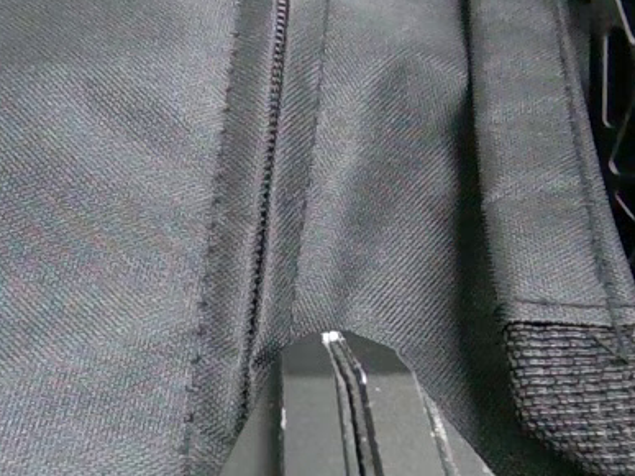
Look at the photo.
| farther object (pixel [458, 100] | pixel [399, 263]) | Pixel [458, 100]. |
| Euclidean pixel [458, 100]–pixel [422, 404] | 76 millimetres. |
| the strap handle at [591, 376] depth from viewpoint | 87 millimetres. |
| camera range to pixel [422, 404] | 73 millimetres. |
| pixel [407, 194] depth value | 119 millimetres. |
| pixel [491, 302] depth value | 104 millimetres. |
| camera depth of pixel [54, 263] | 96 millimetres. |
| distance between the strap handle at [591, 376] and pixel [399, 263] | 35 millimetres. |
